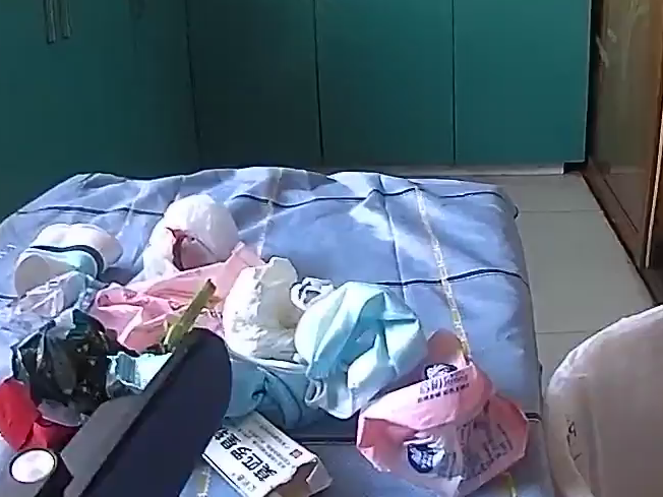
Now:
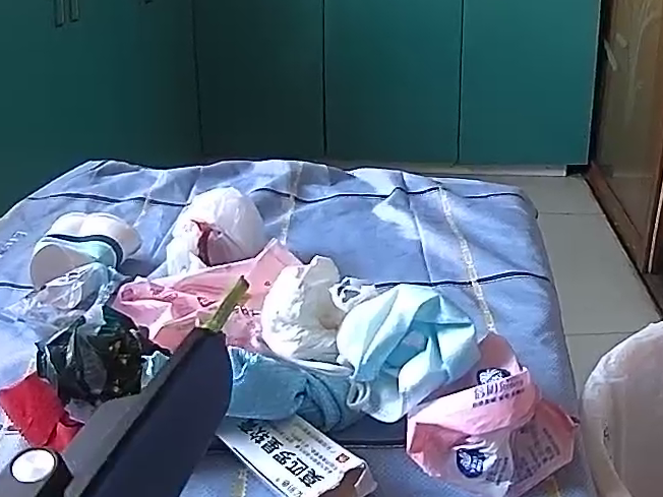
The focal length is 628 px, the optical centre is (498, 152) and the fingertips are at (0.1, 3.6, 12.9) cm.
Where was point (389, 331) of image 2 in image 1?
[337, 328]
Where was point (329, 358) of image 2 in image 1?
[287, 356]
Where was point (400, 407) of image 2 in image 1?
[351, 403]
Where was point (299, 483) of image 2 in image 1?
[253, 477]
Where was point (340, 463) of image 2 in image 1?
[293, 459]
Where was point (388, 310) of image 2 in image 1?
[337, 308]
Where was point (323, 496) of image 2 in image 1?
[276, 490]
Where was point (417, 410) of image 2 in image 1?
[367, 405]
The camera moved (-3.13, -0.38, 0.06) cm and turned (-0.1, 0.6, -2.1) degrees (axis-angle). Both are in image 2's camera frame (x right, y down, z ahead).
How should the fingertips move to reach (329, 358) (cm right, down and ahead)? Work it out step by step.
Same point in image 1: (287, 356)
Lens distortion: too large to triangulate
Depth ≈ 31.3 cm
Right of the camera ≈ -9.0 cm
Down from the camera ≈ 11.0 cm
Offset = (right, down, depth) − fingertips = (-9.0, 11.0, 31.3) − (0.1, 3.6, 12.9) = (-9.1, 7.4, 18.4) cm
If I closed now, would that point be between the fingertips? no
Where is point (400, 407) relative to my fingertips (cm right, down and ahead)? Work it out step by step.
Same point in image 1: (351, 403)
Lens distortion: too large to triangulate
Depth ≈ 28.7 cm
Right of the camera ≈ -4.8 cm
Down from the camera ≈ 12.5 cm
Offset = (right, down, depth) − fingertips = (-4.8, 12.5, 28.7) − (0.1, 3.6, 12.9) = (-4.9, 8.9, 15.8) cm
If I closed now, would that point be between the fingertips? no
